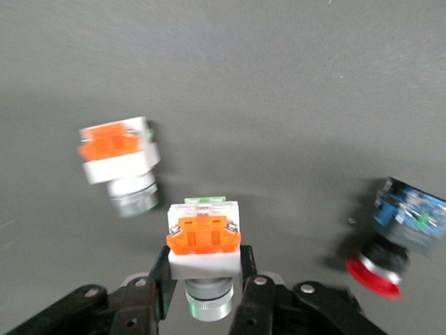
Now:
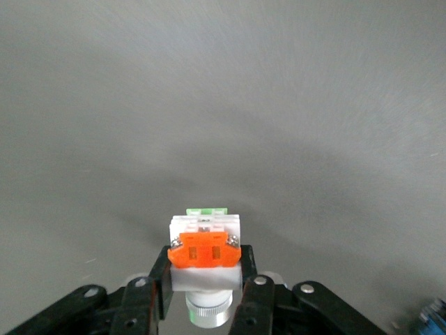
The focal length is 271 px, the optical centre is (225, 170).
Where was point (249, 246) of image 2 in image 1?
on the gripper
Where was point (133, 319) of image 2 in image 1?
on the gripper
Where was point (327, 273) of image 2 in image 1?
[259, 177]
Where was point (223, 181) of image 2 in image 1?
[110, 93]
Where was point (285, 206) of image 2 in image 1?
[186, 106]
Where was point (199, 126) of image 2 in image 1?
[64, 34]
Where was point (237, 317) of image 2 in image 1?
on the gripper
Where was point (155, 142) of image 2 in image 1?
[24, 66]
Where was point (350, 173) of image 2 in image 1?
[244, 47]
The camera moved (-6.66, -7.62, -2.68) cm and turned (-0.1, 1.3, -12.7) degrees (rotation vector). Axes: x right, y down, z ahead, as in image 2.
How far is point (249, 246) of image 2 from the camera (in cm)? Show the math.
Same point in image 1: it moves with the camera, so can't triangulate
Depth by eye: about 15.7 cm
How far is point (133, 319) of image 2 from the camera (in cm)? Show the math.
Same point in image 1: it moves with the camera, so can't triangulate
Depth by eye: about 8.7 cm
